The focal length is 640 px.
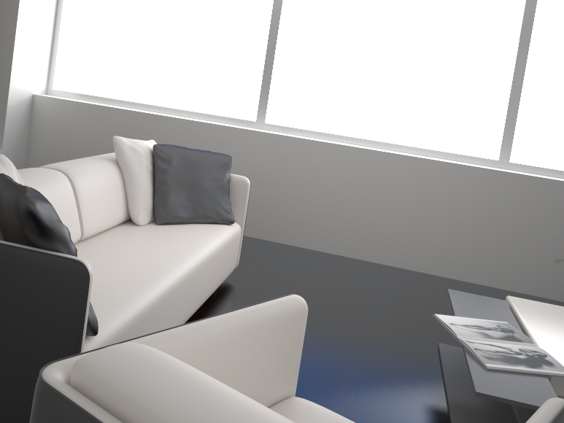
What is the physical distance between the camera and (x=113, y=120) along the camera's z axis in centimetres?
543

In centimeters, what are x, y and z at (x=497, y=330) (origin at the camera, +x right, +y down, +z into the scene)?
(94, 51, 295)

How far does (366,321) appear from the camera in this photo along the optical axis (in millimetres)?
3804

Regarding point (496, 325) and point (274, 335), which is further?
point (496, 325)

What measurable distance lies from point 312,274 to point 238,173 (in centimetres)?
118

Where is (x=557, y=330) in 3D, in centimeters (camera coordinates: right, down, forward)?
(127, 54, 315)

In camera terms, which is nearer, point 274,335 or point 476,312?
point 274,335

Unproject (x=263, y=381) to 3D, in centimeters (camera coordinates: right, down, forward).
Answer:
(-5, 45, 181)

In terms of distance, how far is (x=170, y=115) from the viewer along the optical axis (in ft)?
17.8

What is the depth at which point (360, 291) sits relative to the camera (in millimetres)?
4350

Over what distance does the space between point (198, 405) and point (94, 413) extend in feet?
0.58

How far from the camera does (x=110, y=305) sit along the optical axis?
7.71ft

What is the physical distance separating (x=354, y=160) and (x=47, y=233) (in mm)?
3419

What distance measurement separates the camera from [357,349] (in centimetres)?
337

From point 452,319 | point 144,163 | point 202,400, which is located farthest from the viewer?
point 144,163

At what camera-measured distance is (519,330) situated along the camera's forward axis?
3066 mm

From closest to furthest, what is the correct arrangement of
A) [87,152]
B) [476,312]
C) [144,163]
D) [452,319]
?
[452,319] → [476,312] → [144,163] → [87,152]

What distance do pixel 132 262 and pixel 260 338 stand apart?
4.28ft

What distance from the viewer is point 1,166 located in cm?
246

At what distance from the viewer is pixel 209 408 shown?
111 centimetres

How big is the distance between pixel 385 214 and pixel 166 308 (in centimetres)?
269

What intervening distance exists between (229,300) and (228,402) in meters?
2.63

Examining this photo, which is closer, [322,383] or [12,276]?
[12,276]
